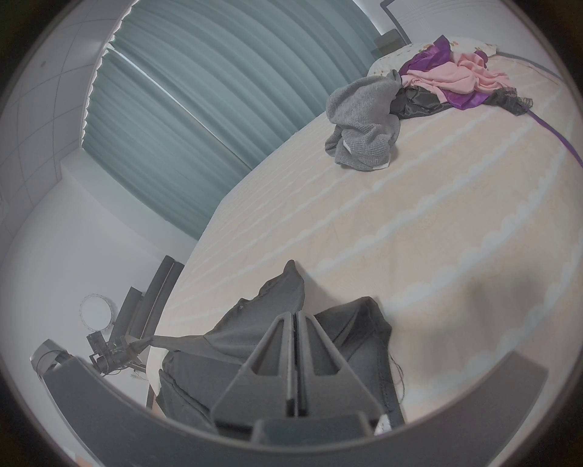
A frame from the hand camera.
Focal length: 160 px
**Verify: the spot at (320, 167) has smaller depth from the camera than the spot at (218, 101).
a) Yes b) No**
a) Yes

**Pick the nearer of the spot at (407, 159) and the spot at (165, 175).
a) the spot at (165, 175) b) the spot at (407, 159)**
b) the spot at (407, 159)

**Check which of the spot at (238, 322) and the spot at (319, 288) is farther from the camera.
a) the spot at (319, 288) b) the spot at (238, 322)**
b) the spot at (238, 322)

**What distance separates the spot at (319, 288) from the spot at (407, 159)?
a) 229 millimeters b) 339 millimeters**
a) 229 millimeters

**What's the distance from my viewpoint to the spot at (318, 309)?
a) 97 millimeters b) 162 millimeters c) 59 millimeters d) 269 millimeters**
b) 162 millimeters

